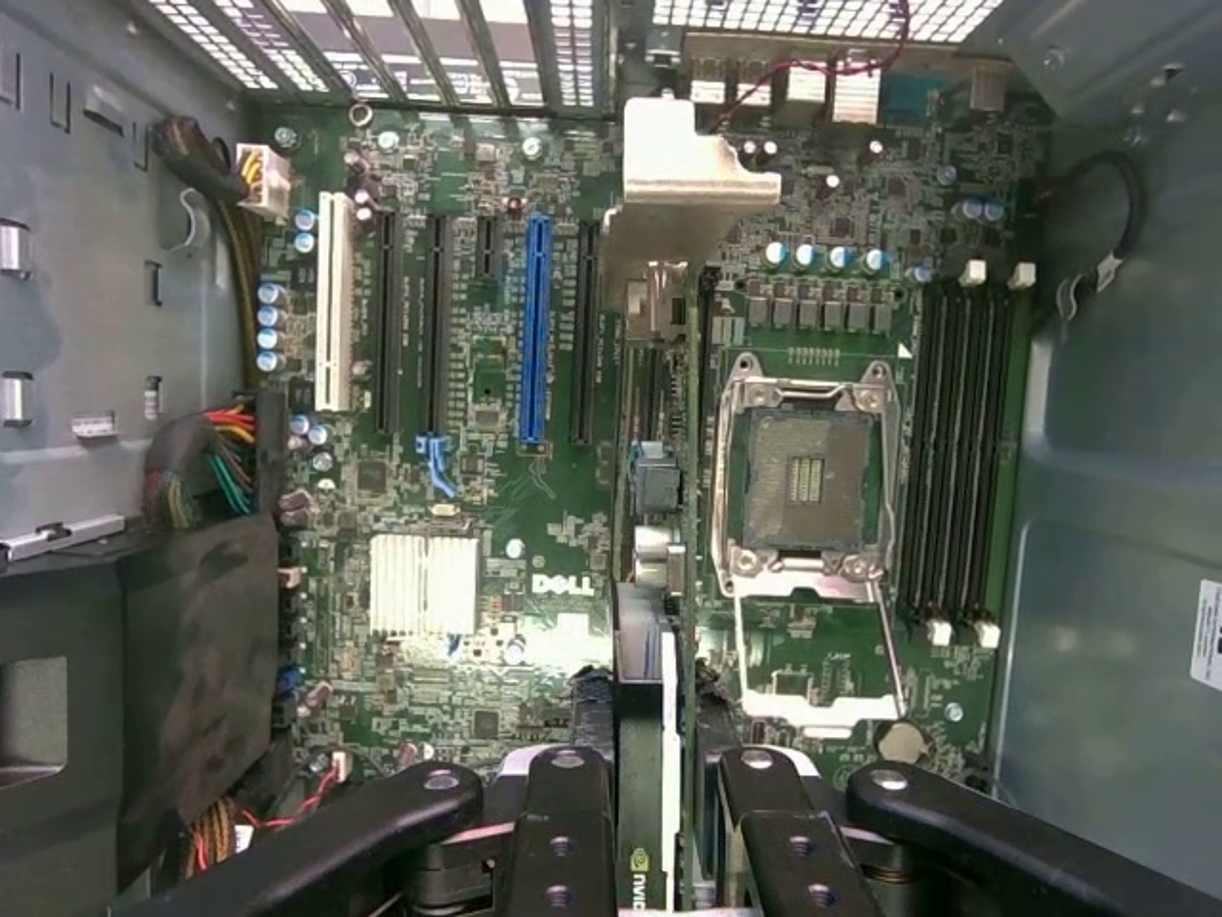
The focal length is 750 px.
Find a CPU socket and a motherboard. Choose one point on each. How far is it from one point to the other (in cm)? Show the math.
CPU socket: pixel (804, 511), depth ~ 31.8 cm
Motherboard: pixel (506, 447), depth ~ 31.6 cm
Offset across the image ~ 12.8 cm
Depth offset = 31.8 - 31.6 = 0.2 cm
Distance = sqrt(offset across the image**2 + depth offset**2) = sqrt(12.8**2 + 0.2**2) = 12.8 cm
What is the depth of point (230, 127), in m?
0.291
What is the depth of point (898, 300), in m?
0.311
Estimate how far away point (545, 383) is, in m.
0.310
